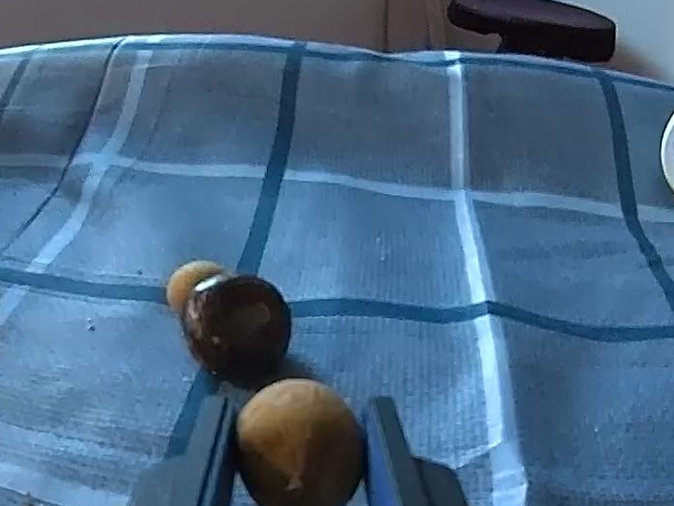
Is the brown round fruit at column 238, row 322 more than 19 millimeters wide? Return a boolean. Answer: true
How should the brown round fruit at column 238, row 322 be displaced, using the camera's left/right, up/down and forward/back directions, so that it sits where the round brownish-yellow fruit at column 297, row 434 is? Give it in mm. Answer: 20 to the right, 11 down, 102 back
